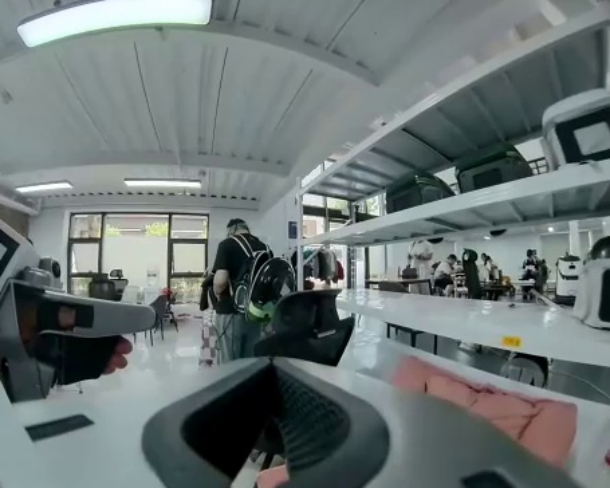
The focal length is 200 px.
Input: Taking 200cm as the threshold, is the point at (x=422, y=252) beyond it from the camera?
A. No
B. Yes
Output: B
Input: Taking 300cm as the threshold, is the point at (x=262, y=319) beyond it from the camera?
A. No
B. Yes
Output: A
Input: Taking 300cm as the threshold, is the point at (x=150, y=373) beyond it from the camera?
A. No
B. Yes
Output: A
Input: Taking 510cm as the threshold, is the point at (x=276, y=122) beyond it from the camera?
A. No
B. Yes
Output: A
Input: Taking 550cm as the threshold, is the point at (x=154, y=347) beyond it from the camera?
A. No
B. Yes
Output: A
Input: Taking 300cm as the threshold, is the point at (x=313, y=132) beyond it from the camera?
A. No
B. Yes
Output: A
